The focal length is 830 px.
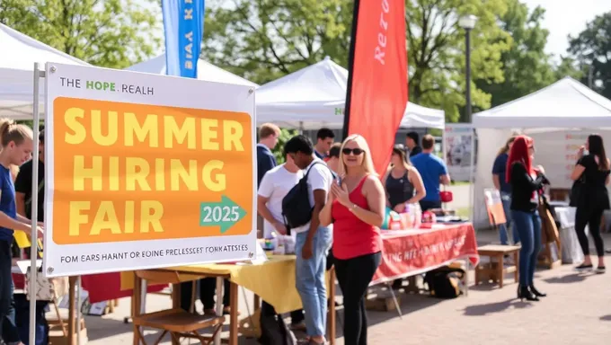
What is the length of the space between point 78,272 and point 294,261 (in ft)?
10.8

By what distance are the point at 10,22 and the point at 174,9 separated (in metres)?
9.56

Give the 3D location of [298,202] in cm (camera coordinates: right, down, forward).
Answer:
(-5, 24, 650)

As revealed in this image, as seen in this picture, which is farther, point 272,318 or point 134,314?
point 272,318

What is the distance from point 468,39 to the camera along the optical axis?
76.2 feet

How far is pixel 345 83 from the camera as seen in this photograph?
12500mm

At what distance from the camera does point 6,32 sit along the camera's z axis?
8.27 metres

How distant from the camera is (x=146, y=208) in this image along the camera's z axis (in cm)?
370

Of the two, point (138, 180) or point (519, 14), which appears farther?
point (519, 14)

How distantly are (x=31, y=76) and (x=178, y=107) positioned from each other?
13.0 ft

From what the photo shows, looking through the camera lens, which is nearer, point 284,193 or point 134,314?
point 134,314

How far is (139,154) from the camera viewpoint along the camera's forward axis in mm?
3674

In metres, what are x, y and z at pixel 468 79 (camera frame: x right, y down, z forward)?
(4.82, -2.75, 24.44)

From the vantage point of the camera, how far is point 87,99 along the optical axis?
3.51 meters

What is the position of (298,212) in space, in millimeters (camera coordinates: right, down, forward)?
(-53, 314, 6484)

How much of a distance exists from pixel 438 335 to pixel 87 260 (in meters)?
4.84

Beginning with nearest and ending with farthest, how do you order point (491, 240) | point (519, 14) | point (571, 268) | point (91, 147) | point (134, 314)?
point (91, 147) < point (134, 314) < point (571, 268) < point (491, 240) < point (519, 14)

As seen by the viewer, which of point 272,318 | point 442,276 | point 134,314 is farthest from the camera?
point 442,276

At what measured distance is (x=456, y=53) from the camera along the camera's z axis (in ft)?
109

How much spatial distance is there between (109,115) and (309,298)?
3.28 m

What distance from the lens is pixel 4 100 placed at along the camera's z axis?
26.3ft

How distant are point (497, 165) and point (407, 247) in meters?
5.36

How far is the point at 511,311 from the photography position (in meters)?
8.91
